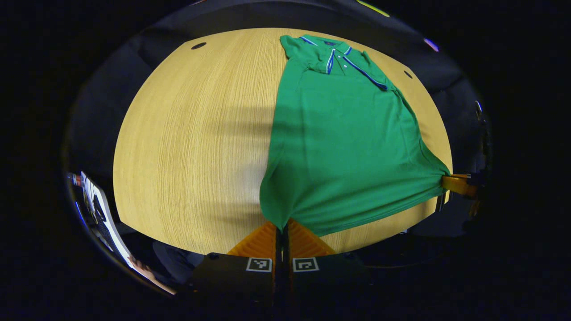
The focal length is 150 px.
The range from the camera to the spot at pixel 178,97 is 32 centimetres.
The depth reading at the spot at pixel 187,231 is 26 centimetres.
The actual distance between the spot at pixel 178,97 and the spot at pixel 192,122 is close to 16 centimetres.
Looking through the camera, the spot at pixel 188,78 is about 33 centimetres away.
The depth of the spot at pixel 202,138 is 31 centimetres.
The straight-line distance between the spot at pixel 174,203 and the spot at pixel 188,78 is 47 centimetres.
